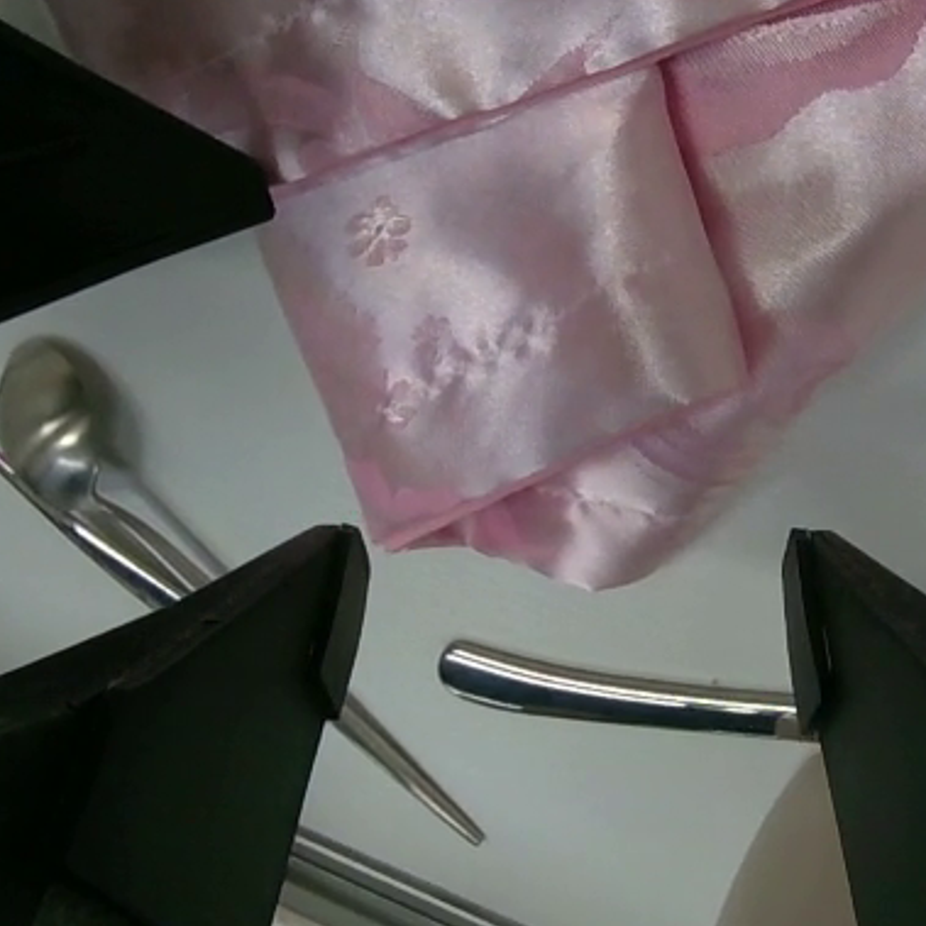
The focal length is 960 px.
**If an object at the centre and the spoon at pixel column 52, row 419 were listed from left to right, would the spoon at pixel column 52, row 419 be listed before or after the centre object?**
Before.

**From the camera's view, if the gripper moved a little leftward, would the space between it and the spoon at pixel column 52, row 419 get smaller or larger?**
Smaller.

